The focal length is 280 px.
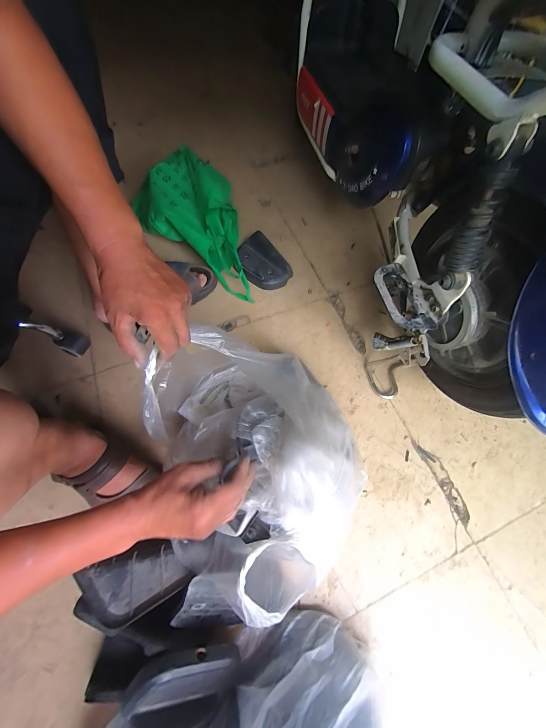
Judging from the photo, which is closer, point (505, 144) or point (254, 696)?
point (505, 144)

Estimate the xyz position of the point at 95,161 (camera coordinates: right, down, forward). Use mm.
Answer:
(-187, -215, 293)

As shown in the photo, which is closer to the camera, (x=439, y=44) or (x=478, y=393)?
(x=439, y=44)

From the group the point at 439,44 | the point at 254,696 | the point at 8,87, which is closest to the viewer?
the point at 8,87

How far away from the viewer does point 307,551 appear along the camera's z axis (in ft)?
1.173

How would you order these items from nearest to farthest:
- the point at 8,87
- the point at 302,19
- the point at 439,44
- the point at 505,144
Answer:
1. the point at 8,87
2. the point at 505,144
3. the point at 439,44
4. the point at 302,19

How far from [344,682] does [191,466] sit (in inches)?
14.69

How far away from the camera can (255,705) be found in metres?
0.381

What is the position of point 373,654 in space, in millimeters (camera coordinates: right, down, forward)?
(160, 458, 465)

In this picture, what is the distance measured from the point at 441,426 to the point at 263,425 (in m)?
0.430

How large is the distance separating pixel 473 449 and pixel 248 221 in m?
0.847

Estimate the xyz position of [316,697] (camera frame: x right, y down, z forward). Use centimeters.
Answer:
(5.8, 44.0, 39.5)

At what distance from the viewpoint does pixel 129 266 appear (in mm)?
303

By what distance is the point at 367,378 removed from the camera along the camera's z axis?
0.652 meters

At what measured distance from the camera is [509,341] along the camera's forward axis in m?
0.361

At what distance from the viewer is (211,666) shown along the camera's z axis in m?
0.395

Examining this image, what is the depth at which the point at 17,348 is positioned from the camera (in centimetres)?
61.2

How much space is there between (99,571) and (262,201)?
94.2 centimetres

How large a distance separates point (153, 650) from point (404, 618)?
0.396 metres

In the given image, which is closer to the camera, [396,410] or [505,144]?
[505,144]

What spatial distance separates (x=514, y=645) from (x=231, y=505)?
556 millimetres

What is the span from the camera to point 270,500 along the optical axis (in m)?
0.402

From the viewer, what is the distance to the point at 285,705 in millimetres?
381
